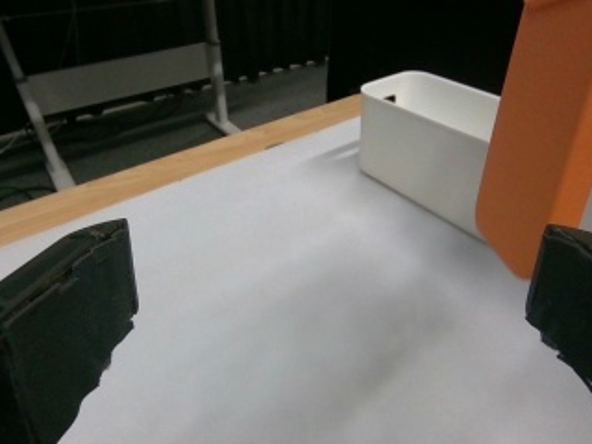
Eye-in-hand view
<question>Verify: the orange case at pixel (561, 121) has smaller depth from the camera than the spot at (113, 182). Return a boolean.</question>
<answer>True</answer>
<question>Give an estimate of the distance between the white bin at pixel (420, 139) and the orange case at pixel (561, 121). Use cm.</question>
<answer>22.9 centimetres</answer>
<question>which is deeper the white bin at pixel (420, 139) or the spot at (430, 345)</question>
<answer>The white bin at pixel (420, 139)</answer>
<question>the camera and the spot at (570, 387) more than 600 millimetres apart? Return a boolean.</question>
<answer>False</answer>
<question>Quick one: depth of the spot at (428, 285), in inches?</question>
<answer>12.8 inches</answer>
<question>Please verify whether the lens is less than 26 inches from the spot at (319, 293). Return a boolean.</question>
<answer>True</answer>
